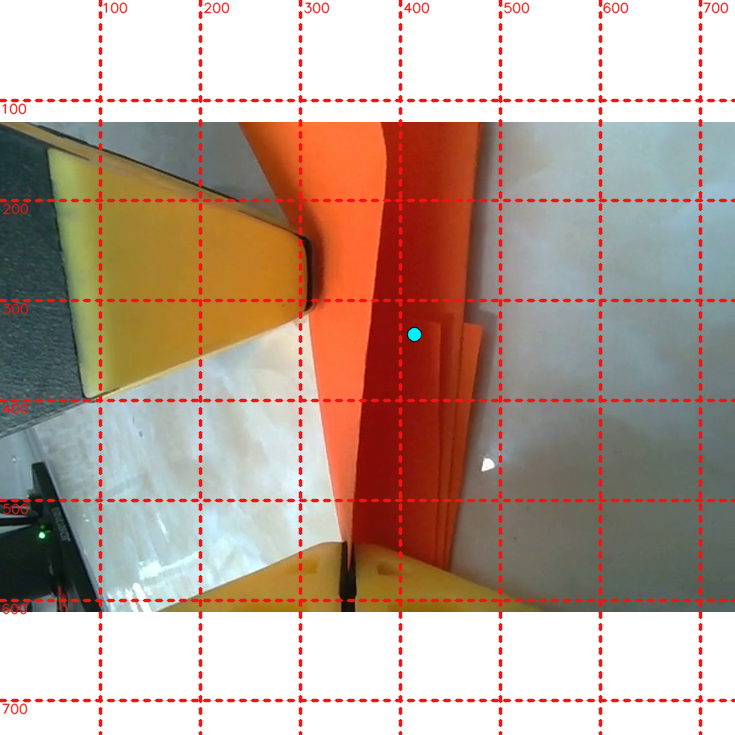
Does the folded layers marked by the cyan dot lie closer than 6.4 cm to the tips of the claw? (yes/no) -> Yes.
